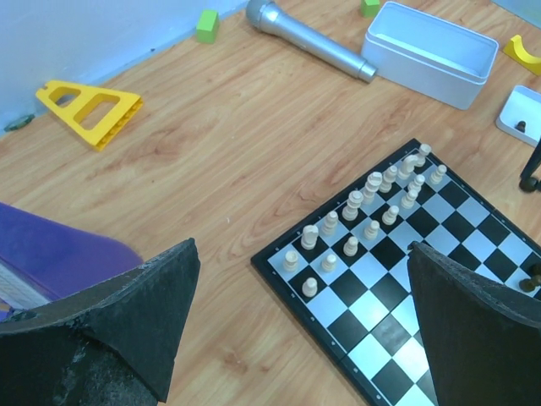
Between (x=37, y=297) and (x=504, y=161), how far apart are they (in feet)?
1.844

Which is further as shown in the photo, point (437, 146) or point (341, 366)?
point (437, 146)

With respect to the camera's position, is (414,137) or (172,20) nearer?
(414,137)

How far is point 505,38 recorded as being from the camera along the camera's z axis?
2.039 feet

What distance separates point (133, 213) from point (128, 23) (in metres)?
0.291

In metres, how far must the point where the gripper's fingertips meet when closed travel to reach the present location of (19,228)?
0.210

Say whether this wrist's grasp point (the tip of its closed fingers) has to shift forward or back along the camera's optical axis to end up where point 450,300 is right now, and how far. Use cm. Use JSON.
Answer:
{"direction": "back", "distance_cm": 4.7}

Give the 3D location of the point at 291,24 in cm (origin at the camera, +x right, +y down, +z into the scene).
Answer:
(3.4, -27.9, 57.3)

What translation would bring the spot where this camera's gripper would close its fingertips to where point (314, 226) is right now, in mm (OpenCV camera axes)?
(35, 6, 240)

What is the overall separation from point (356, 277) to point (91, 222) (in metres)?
0.312

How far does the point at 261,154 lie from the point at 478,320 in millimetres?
425

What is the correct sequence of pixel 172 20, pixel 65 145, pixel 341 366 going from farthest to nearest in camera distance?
pixel 172 20, pixel 65 145, pixel 341 366

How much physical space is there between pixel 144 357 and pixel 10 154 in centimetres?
49.9

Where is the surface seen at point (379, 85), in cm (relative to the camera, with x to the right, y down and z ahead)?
(17.1, -18.5, 56.1)

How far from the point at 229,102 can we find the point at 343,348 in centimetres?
36.5

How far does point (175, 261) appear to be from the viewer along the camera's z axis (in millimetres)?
125

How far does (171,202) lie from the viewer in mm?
460

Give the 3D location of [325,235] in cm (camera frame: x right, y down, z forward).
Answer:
(6.5, 3.8, 42.0)

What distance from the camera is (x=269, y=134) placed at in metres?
0.511

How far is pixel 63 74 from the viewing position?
0.534 m

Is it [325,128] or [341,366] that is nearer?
[341,366]

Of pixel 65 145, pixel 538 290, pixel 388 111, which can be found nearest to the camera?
pixel 538 290

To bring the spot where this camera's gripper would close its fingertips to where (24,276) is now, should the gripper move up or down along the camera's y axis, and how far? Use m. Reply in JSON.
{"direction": "down", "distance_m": 0.032}

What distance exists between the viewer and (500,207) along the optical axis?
45.5cm

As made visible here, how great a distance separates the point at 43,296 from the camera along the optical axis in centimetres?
29.7

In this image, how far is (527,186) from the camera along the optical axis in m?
0.304

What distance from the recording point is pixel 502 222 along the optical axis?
1.402ft
